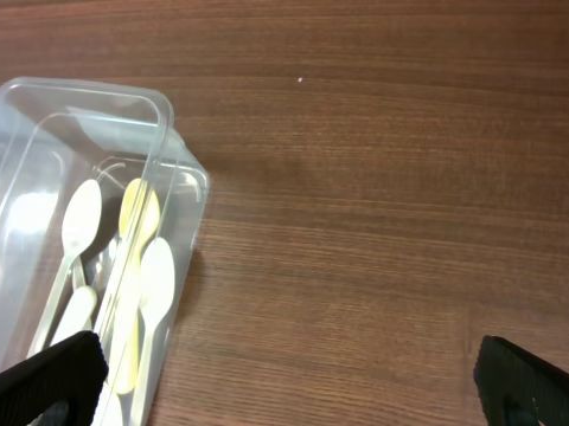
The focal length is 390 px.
Input: How far back from the lens is the surface at 327,82? Answer in m. Answer in JSON.
Output: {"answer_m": 0.325}
Input: What distance is the surface at 470,247 from the camera at? Answer in m. Answer in JSON.
Output: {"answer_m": 0.267}
Input: how much behind the surface at 53,126 is the surface at 100,70
Answer in m. Answer in JSON.
Output: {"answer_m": 0.084}
Input: Distance between the surface at 470,326 and the surface at 327,82 please
Answer in m. Answer in JSON.
Output: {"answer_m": 0.218}
Input: distance camera the surface at 470,326
Answer in m. Answer in JSON.
Output: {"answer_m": 0.253}
Input: How much distance separates the camera from the surface at 114,253? Answer in m. Answer in JSON.
Output: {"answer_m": 0.306}
